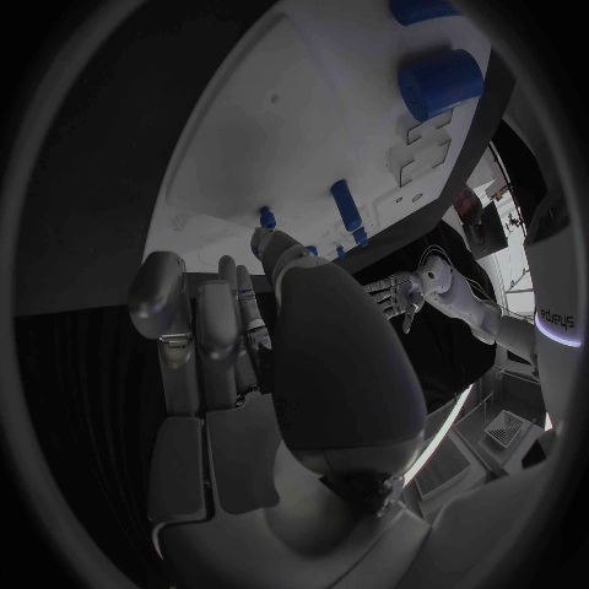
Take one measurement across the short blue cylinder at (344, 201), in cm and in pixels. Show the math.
Physical size ≈ 3.9 cm
Opposite edges: (337, 181), (355, 228)
Size in the image = √((355 - 337)² + (228 - 181)²) = 50 px
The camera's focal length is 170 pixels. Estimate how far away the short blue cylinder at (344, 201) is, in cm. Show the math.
Distance = focal length · physical size / size in the image = 170 · 3.9 / 50 = 13.3 cm
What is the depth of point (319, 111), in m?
0.072
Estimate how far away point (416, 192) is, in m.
0.200
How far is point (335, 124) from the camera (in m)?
0.082
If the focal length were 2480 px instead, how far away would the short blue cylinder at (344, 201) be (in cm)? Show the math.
Distance = focal length · physical size / size in the image = 2480 · 3.9 / 50 = 193.4 cm
